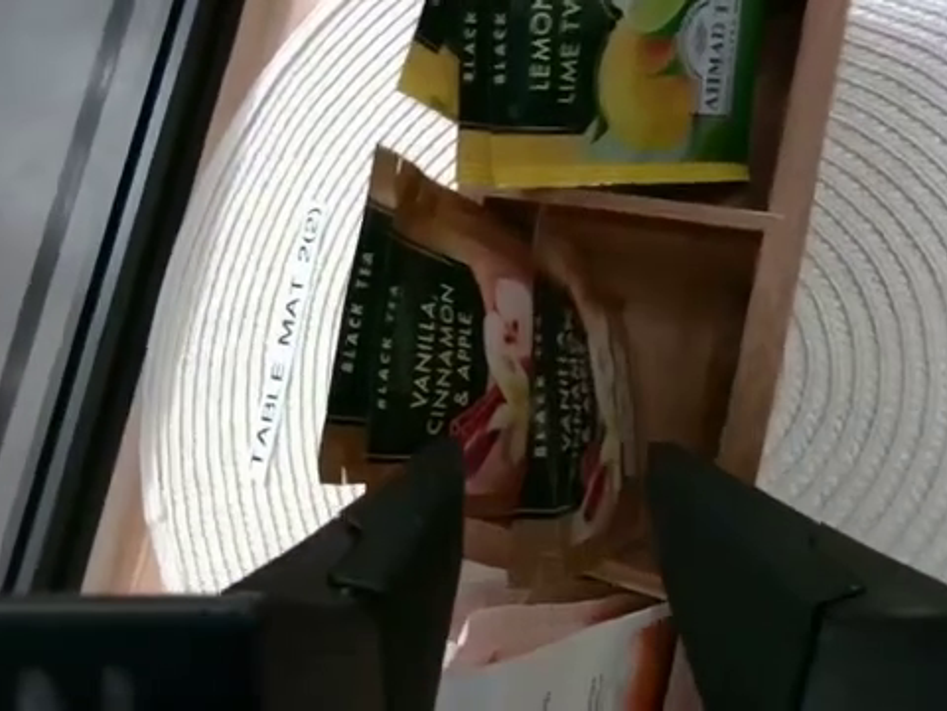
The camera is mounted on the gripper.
**Sweeping upward from the bottom border of the picture, would the tan sachet seen at 446,366 be reached before the yellow sachet seen at 594,89?**
Yes.

**Does nudging the yellow sachet seen at 594,89 on its left side, as the camera sees it, move it closer or farther, relative to the tan sachet seen at 446,366?**
Farther.

**To keep the yellow sachet seen at 594,89 from colliding with the tan sachet seen at 446,366, which sideways direction in the image should it not be moved, left or right?**
Left.

**Suppose a fan blew on the wooden box seen at 772,297 from the side that faces away from the centre of the picture. Which way would it get pushed, right or left?**
Left.

**If the image were displayed upside down on a monitor, which of the tan sachet seen at 446,366 or the yellow sachet seen at 594,89 would a viewer see further down the screen?**
The yellow sachet.

**In a right-to-left scan of the image, is the wooden box seen at 772,297 met before or after the midpoint?**
Before.

